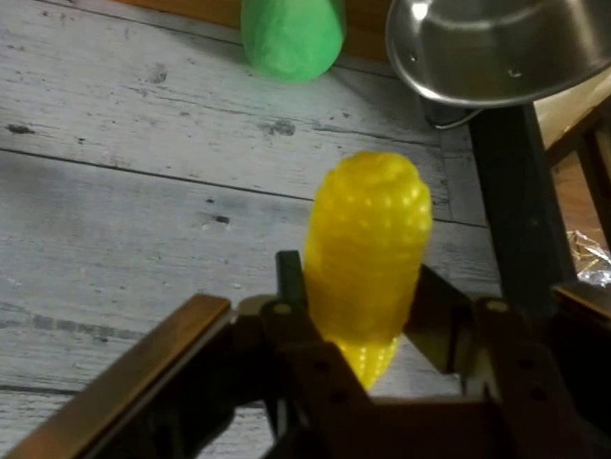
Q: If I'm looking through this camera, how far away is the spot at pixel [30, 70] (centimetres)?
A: approximately 26.1 cm
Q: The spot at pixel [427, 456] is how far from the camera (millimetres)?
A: approximately 82 mm
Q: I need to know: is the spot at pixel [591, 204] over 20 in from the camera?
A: yes
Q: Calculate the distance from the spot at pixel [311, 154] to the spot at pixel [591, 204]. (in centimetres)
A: approximately 108.0 cm
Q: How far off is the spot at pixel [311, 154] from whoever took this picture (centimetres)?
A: approximately 28.1 cm
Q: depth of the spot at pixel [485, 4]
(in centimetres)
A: approximately 27.0 cm
